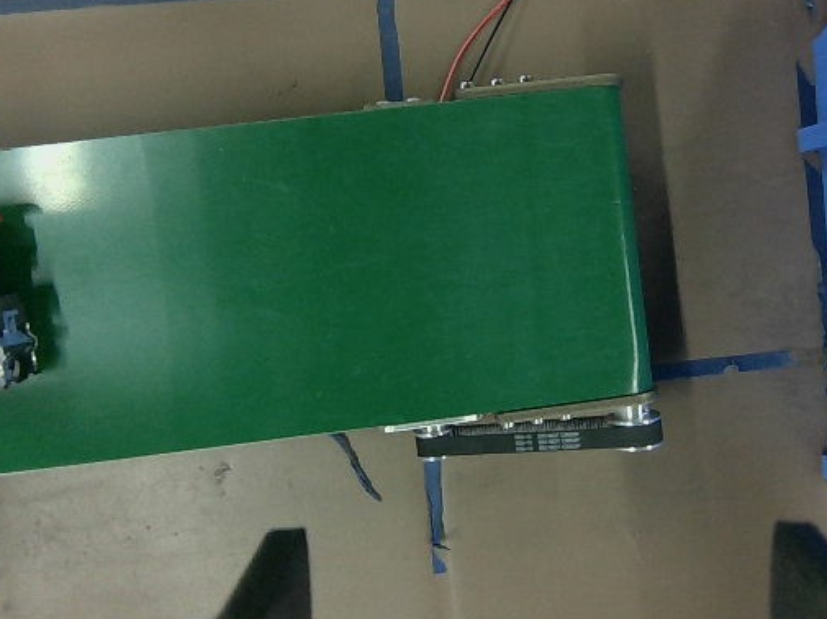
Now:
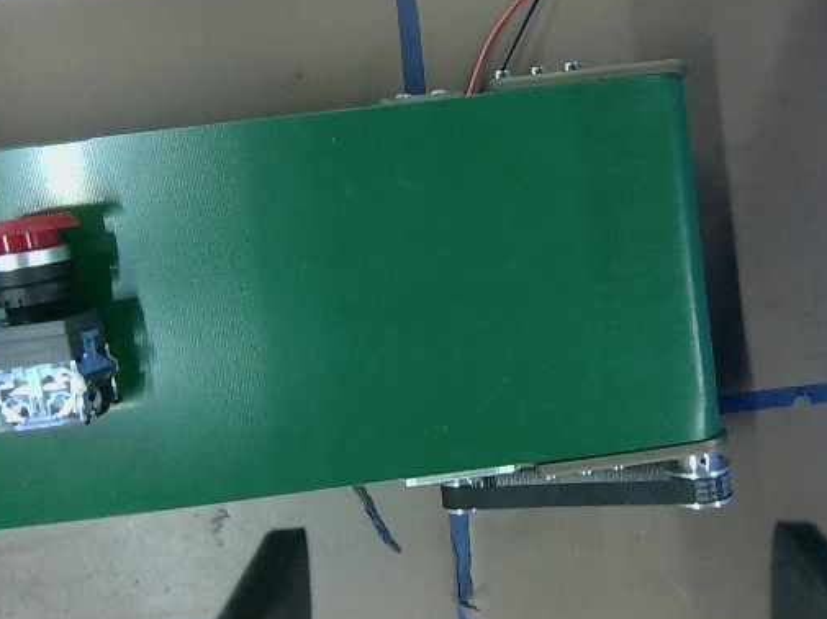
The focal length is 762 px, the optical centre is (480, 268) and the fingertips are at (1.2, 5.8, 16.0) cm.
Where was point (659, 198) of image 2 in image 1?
[597, 193]
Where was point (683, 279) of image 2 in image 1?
[619, 261]
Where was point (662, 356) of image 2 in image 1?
[598, 323]
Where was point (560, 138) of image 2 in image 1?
[510, 141]
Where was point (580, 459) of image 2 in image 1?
[532, 409]
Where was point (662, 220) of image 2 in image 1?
[600, 211]
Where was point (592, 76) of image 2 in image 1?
[542, 87]
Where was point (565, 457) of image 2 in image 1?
[514, 408]
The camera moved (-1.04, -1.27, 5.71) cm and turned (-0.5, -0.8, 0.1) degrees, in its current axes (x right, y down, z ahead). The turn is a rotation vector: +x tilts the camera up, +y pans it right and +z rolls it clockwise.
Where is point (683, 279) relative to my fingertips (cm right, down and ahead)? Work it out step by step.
Match in image 1: (619, 261)
Lens distortion: small
Corrected for the turn = (619, 261) rotated by (0.5, 0.8, -0.1) degrees = (630, 254)
Disparity in x = 630 - 683 = -53 px
Pixels from centre = 630 - 480 = 150 px
Depth = (focal length * move right - pixels from centre * move ahead) / disparity = (762 * (-1.04) - 150 * 5.71) / (-53) = (-792.48 - 856.5) / (-53) = -1648.98 / (-53) = 31.1 cm
Right of the camera = (x - centre x) * depth / focal length = (683 - 480) * 31.1 / 762 = 8.3 cm
Down from the camera = (y - centre y) * depth / focal length = (279 - 268) * 31.1 / 762 = 0.4 cm
From the fingertips = (right, down, depth) - fingertips = (8.3, 0.4, 31.1) - (1.2, 5.8, 16.0) = (7.1, -5.4, 15.1) cm
Is that point where the fingertips would close? no
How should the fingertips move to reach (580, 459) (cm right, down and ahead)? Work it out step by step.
Match in image 1: (532, 409)
Lens distortion: small
Corrected for the turn = (532, 409) rotated by (0.5, 0.8, -0.1) degrees = (543, 402)
Disparity in y = 402 - 459 = -57 px
Pixels from centre = 402 - 268 = 134 px
Depth = (focal length * move down - pixels from centre * move ahead) / disparity = (762 * (-1.27) - 134 * 5.71) / (-57) = (-967.74 - 765.14) / (-57) = -1732.88 / (-57) = 30.4 cm
Right of the camera = (x - centre x) * depth / focal length = (580 - 480) * 30.4 / 762 = 4.0 cm
Down from the camera = (y - centre y) * depth / focal length = (459 - 268) * 30.4 / 762 = 7.6 cm
From the fingertips = (right, down, depth) - fingertips = (4.0, 7.6, 30.4) - (1.2, 5.8, 16.0) = (2.8, 1.8, 14.4) cm
Is that point where the fingertips would close? no
